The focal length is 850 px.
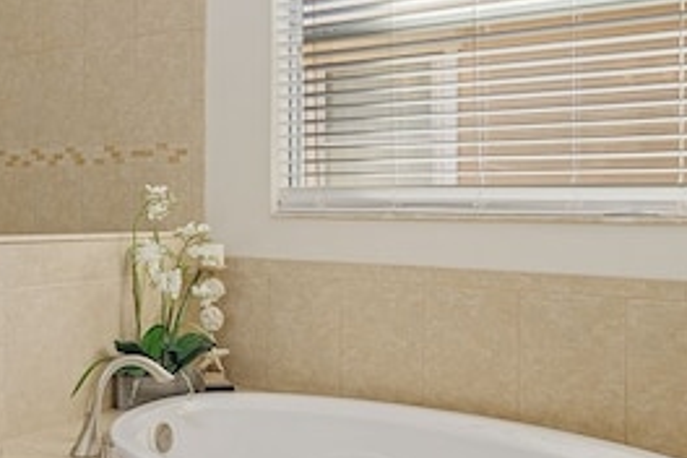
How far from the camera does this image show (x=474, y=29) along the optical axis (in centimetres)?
240

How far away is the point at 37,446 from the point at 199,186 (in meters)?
1.07

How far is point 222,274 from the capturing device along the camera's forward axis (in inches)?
104

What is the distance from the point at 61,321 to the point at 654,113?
1.53m

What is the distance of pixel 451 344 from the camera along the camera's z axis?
2367 millimetres

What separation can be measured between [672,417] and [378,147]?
3.28ft

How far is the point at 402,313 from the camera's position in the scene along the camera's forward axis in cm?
243

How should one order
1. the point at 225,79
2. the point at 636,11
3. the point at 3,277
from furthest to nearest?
the point at 225,79
the point at 636,11
the point at 3,277

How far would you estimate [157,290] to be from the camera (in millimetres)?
2417

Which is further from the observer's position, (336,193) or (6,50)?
(6,50)

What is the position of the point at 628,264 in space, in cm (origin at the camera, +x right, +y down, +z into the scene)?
(65, 8, 221)

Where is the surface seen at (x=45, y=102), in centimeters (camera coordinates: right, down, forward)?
(-110, -47, 300)

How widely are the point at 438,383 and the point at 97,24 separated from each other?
1.65 metres

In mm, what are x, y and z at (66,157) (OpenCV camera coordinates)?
(-1003, -261, 2952)

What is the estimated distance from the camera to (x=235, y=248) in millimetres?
2644

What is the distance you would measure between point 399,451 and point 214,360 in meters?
0.63

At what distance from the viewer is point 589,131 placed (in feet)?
7.49

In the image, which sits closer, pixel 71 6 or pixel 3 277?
pixel 3 277

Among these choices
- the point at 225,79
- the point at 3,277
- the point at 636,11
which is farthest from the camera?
the point at 225,79

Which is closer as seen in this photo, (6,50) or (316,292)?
(316,292)

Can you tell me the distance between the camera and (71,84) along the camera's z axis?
9.62ft

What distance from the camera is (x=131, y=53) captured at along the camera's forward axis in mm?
2798

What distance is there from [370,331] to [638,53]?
97 cm
